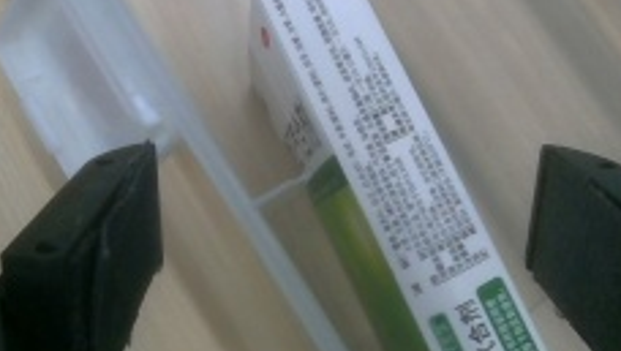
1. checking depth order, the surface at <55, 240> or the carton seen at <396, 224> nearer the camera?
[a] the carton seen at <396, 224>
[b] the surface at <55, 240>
b
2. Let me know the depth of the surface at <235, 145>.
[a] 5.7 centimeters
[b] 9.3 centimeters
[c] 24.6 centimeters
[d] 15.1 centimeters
c
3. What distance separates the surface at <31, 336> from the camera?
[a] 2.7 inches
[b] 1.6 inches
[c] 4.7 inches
a
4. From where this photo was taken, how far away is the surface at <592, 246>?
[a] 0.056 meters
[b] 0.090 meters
b
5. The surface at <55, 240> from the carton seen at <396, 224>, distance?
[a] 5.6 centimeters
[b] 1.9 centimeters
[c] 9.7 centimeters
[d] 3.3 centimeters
c
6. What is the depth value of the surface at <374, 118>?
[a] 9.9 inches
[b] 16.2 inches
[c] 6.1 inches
c
